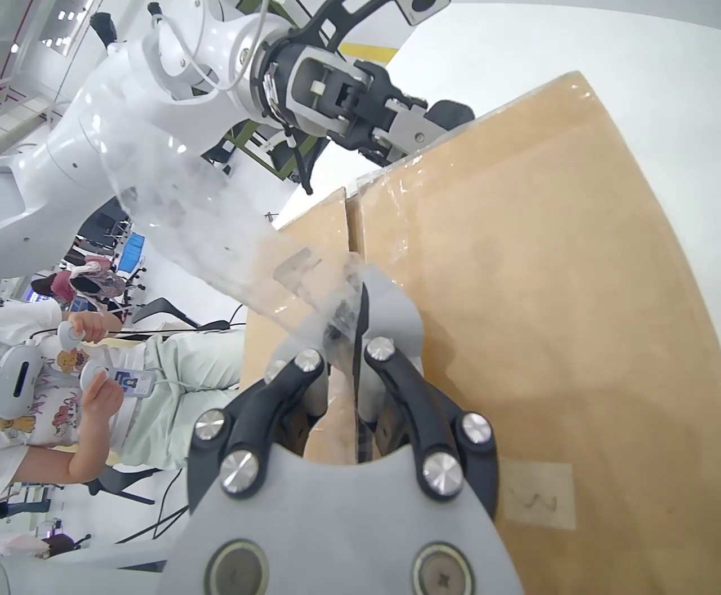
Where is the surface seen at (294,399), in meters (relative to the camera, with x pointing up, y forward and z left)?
(-0.031, 0.075, 0.015)

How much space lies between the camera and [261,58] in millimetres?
187

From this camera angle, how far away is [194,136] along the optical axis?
9.57 inches

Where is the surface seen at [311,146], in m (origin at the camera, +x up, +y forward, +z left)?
(0.849, 1.581, 0.220)

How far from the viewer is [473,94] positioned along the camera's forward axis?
338 mm

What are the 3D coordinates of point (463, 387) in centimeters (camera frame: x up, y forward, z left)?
(-3.9, 10.2, -4.5)

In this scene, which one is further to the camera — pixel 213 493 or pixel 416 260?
pixel 416 260

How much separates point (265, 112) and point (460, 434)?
0.26m

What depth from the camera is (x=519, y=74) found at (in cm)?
30.3

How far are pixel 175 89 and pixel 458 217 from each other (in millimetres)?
269

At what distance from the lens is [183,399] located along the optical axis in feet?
2.36

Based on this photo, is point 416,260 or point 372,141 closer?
point 416,260

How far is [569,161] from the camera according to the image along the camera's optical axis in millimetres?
98

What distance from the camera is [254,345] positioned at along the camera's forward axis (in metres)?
0.20

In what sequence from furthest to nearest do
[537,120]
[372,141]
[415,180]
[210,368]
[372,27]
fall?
[372,27], [210,368], [372,141], [415,180], [537,120]

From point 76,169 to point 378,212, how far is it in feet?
1.00

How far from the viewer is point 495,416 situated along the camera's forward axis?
9.3cm

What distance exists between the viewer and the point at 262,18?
18.3cm

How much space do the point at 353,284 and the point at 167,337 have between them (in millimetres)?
897

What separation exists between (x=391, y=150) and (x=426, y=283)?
0.363 ft

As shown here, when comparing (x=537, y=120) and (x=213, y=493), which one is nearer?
(x=213, y=493)

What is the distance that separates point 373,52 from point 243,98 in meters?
2.03

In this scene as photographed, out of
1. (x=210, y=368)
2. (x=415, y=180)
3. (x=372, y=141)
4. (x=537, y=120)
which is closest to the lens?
(x=537, y=120)
